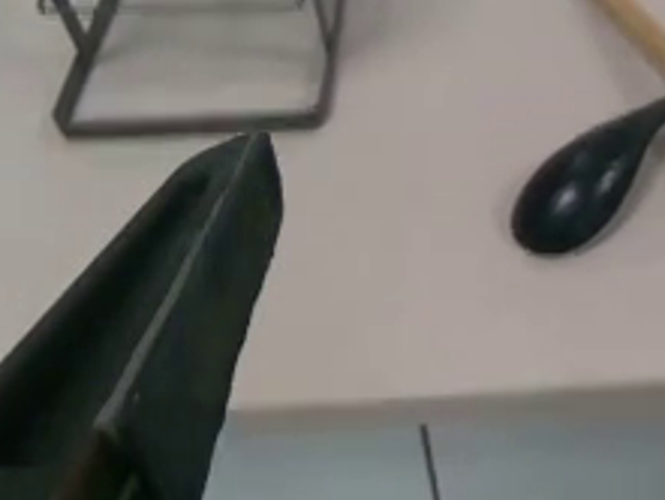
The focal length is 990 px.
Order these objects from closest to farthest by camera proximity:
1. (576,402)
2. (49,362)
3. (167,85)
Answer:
(49,362)
(576,402)
(167,85)

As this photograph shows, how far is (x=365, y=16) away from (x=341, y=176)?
0.11m

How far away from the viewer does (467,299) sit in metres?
0.36

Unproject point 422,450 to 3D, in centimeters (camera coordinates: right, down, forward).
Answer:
(3.6, 7.6, 38.1)

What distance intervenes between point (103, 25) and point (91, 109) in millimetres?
55

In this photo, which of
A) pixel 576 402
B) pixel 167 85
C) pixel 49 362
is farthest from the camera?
pixel 167 85

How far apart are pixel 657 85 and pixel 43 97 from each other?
270mm

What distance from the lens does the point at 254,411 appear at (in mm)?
347

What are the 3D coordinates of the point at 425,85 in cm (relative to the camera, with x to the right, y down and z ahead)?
(4.2, -7.3, 43.6)

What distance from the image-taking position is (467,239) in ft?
1.23

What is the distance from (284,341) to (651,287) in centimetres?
13.3

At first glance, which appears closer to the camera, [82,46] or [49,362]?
[49,362]

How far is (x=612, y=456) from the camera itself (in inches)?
15.04

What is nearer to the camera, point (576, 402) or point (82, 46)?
point (576, 402)

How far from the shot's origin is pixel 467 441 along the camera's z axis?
1.223ft

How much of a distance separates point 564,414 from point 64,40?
30.0 cm

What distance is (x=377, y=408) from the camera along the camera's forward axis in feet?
1.12

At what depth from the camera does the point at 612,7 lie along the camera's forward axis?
17.53 inches

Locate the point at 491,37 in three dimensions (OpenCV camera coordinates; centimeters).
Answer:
(7.4, -9.9, 45.3)

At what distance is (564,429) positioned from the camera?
365 millimetres

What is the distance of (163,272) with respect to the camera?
10.4 centimetres

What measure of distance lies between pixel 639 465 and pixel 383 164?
0.16 meters
